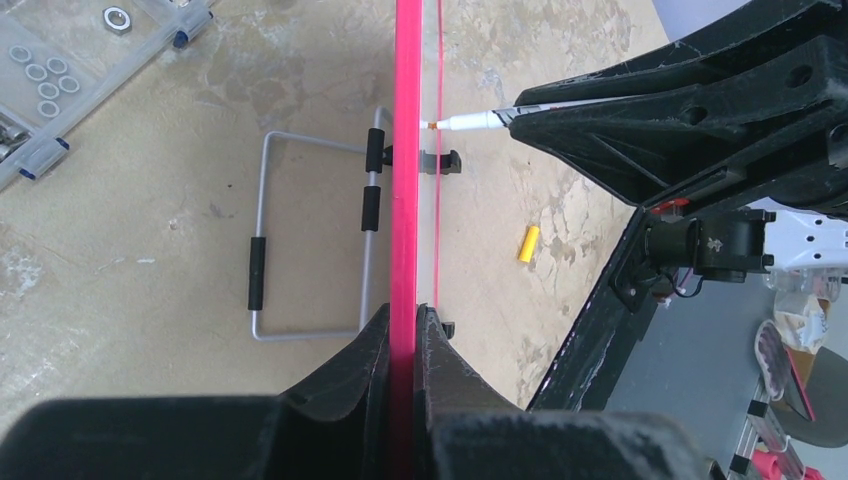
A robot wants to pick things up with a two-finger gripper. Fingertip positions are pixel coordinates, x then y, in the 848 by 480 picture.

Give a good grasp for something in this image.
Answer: [[443, 141], [453, 185]]

